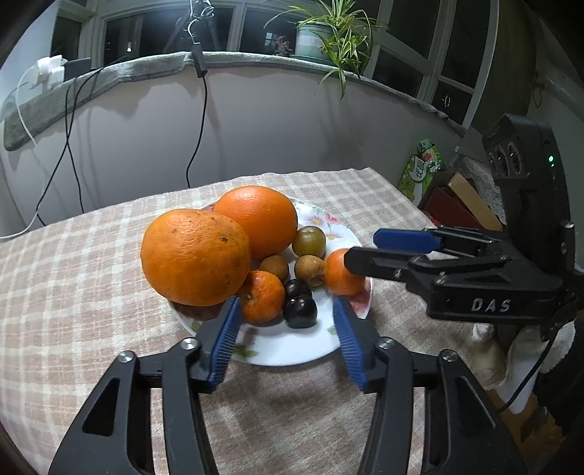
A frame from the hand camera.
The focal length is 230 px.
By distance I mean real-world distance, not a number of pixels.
<question>Give an estimate of the distance between the spot at [193, 293] and the spot at [410, 72]. Answer in a sentence.</question>
<answer>In the real scene, the spot at [193, 293] and the spot at [410, 72] are separated by 1.973 m, point to point.</answer>
<question>So how far away from us is the spot at [231, 235] in this picture? Answer in a sentence.</question>
<answer>The depth of the spot at [231, 235] is 0.130 m.</answer>
<question>I want the depth gap: how far behind the spot at [179, 211] is the spot at [410, 72]? Answer in a sentence.</question>
<answer>Relative to the spot at [179, 211], the spot at [410, 72] is further back by 1.032 m.</answer>
<question>Say how far the spot at [281, 383] is from the spot at [139, 104]. Answer in a sentence.</question>
<answer>Between the spot at [281, 383] and the spot at [139, 104], the distance is 0.449 m.</answer>
<question>How far from the camera would you say the spot at [343, 101] is? Answer in a sentence.</question>
<answer>Relative to the camera, the spot at [343, 101] sits at a depth of 0.446 m.</answer>
<question>Tell me the distance from the viewpoint to the spot at [281, 383]. Answer in a sentence.</question>
<answer>In this image, the depth of the spot at [281, 383] is roughly 0.138 m.</answer>
<question>Depth of the spot at [139, 104] minus depth of the spot at [193, 293]? Answer in a sentence.</question>
<answer>The difference in camera distance, the spot at [139, 104] minus the spot at [193, 293], is 0.160 m.</answer>
